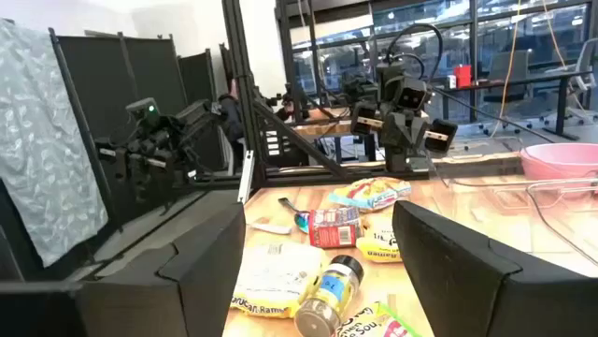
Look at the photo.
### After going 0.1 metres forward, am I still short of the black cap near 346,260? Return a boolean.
true

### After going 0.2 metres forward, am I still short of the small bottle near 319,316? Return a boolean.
false

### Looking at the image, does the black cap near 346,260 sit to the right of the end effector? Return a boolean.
true

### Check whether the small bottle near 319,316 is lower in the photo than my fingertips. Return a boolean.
true

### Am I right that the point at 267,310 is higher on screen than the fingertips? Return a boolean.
false

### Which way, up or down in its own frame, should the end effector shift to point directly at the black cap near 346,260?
down

